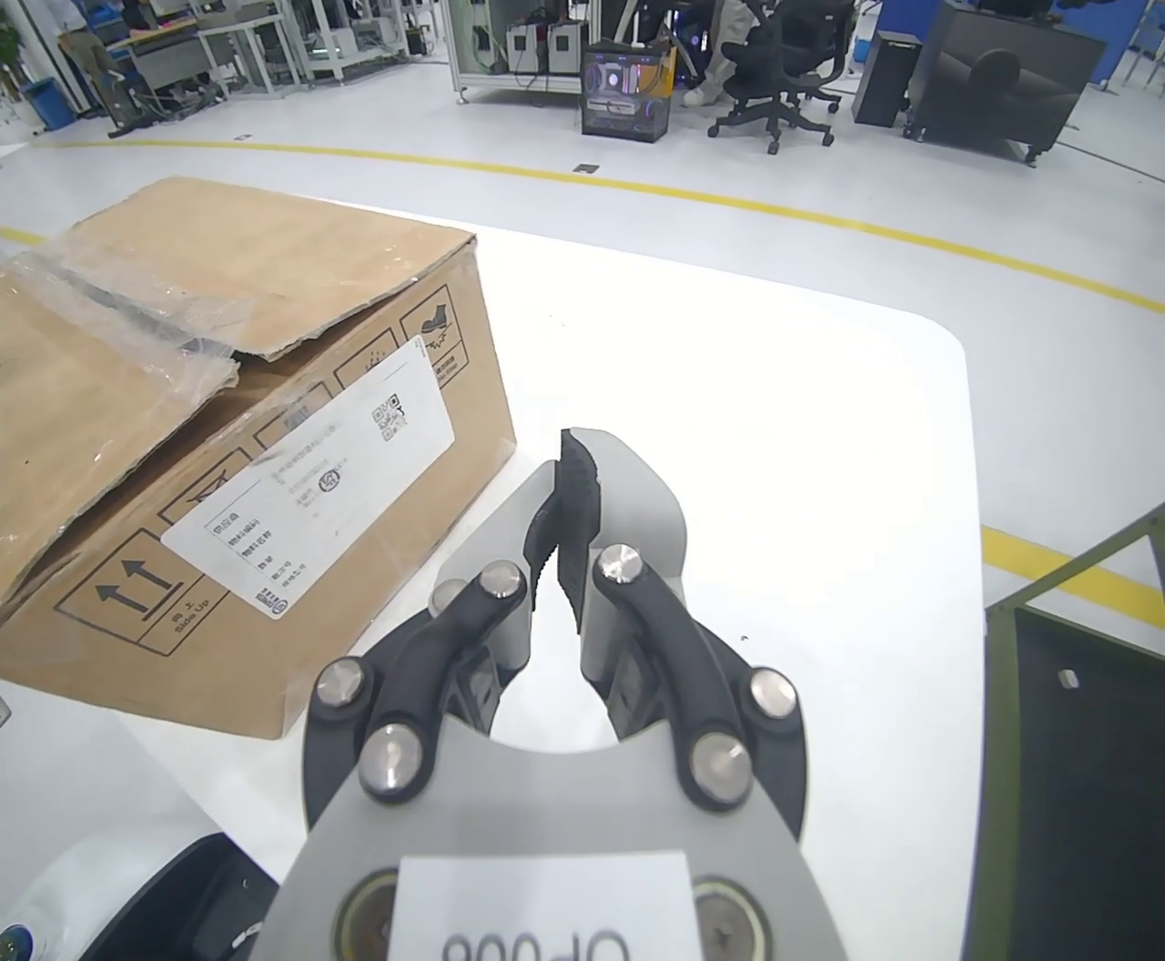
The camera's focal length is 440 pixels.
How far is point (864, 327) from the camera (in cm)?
41.2
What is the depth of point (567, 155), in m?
2.391
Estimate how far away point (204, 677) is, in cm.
17.3
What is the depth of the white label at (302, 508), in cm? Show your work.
True size ~ 12.7 cm
Edges: (215, 580), (441, 395)
Size in the image = sqrt((441 - 215)**2 + (580 - 395)**2) = 292 px
Distance from the camera = focal length * true size / size in the image = 440 * 12.7 / 292 = 19.1 cm
